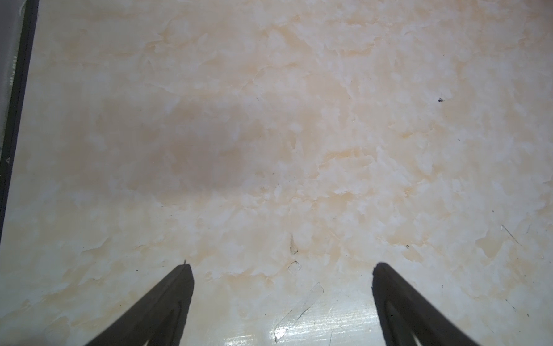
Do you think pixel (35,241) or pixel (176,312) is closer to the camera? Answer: pixel (176,312)
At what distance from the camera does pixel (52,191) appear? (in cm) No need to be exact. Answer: around 22 cm
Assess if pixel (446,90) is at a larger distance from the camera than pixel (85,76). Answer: yes
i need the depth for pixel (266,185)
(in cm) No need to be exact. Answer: around 25 cm
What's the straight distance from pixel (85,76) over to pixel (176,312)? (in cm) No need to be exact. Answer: around 29 cm
